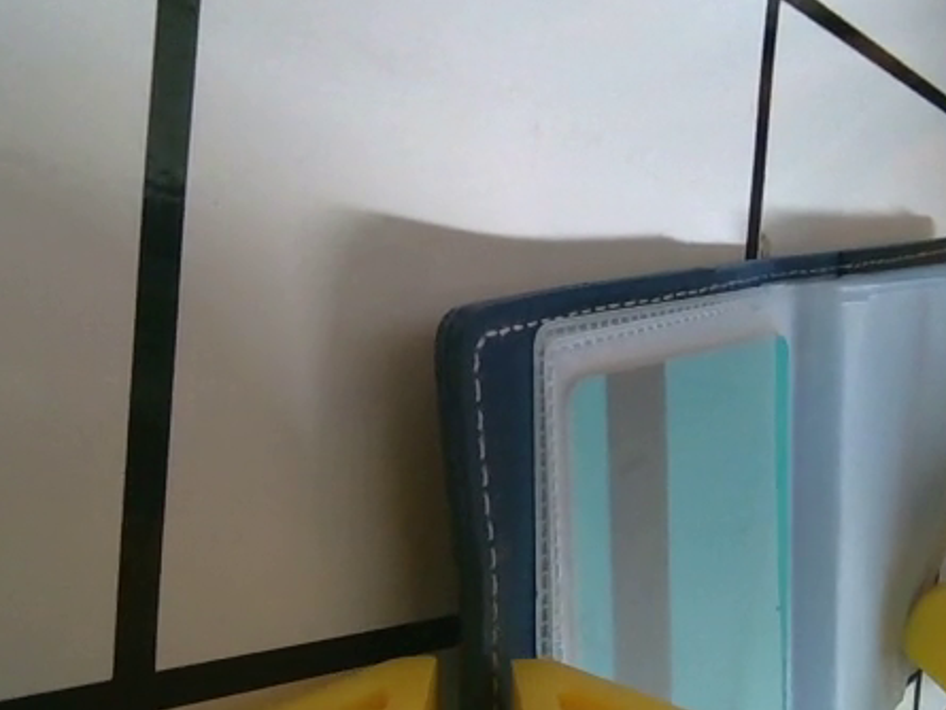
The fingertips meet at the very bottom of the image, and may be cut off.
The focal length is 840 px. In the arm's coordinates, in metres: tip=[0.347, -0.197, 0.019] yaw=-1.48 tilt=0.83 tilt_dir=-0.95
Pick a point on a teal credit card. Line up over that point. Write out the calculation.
Teal credit card: at (677, 460)
Where the gripper would land: (476, 698)
Error right in the image ≈ 0.034 m
Error up in the image ≈ 0.024 m
Image right, in the arm's axes = (cos(yaw), sin(yaw)) = (cos(-1.48), sin(-1.48)) = (0.091, -0.996)
Image up, in the arm's axes = (-sin(yaw), cos(yaw)) = (0.996, 0.091)
Move = error right · image right + error up · image up = 0.034 · (0.091, -0.996) + 0.024 · (0.996, 0.091) = (0.027, -0.032) m
Target = tip + move = (0.347, -0.197) + (0.027, -0.032) = (0.374, -0.229) m
Length of the move = √(0.027² + (-0.032)²) = 0.042 m
Already lined up (within 0.02 m)? 0.042 ≥ 0.02, so no
